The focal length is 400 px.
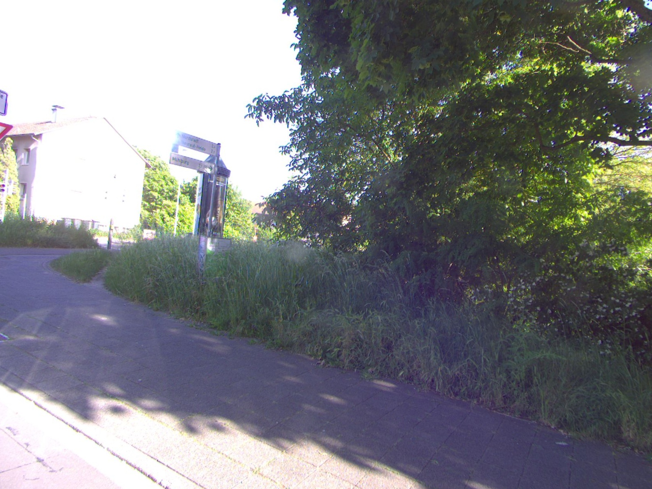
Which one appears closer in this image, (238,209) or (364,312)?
(364,312)

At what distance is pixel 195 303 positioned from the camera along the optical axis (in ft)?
22.4

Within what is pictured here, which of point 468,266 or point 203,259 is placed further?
point 468,266

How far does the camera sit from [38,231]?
46.9ft

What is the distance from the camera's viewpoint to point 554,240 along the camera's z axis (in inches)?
259

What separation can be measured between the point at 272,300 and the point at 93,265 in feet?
20.5

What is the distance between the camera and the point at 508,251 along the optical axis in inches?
277

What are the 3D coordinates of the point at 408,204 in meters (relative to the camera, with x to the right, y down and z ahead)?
(1.46, -0.68, 7.03)

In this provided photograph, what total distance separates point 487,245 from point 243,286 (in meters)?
4.29

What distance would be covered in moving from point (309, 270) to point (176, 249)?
3319 mm

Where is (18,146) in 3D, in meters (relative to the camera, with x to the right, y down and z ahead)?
(-25.67, -7.85, 35.05)

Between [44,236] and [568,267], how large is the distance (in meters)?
15.2

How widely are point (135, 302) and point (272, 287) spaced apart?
2.74 meters

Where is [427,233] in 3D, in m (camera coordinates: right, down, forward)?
(1.89, -0.19, 7.43)

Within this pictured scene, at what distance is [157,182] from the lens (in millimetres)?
62665

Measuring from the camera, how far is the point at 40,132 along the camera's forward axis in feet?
108

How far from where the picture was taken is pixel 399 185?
7184 mm

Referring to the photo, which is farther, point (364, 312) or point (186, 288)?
point (186, 288)

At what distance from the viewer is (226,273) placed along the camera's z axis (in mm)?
8058

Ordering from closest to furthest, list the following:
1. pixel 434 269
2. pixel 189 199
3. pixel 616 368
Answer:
pixel 616 368 → pixel 434 269 → pixel 189 199

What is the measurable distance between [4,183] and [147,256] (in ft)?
92.6

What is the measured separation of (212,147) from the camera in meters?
8.07

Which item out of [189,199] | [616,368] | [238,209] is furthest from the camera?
[238,209]
